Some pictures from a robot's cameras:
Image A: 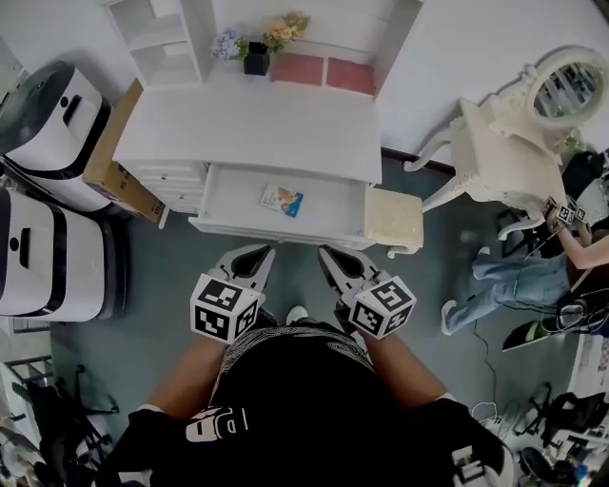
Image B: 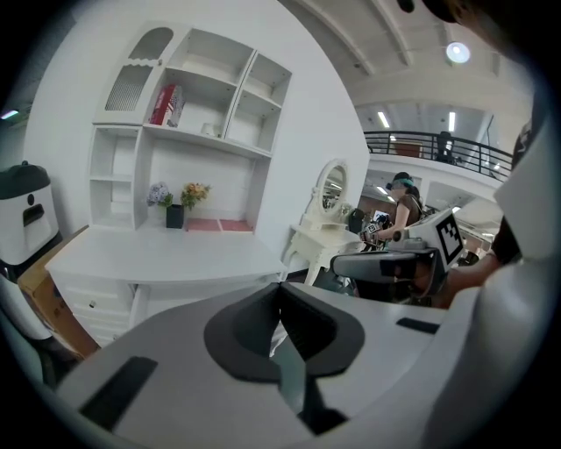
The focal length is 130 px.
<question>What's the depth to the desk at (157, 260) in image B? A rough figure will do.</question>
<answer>0.38 m.</answer>
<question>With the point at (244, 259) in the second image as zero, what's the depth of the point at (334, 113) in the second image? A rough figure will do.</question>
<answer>The point at (334, 113) in the second image is 0.61 m farther back.</answer>
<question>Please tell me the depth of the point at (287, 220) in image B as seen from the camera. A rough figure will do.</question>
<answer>1.33 m.</answer>
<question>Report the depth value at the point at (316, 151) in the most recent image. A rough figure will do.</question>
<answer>Close to 1.23 m.</answer>
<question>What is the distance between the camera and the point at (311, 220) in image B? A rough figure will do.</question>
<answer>It's 1.35 m away.</answer>
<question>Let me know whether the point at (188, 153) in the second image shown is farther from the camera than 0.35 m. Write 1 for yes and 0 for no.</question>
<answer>1</answer>
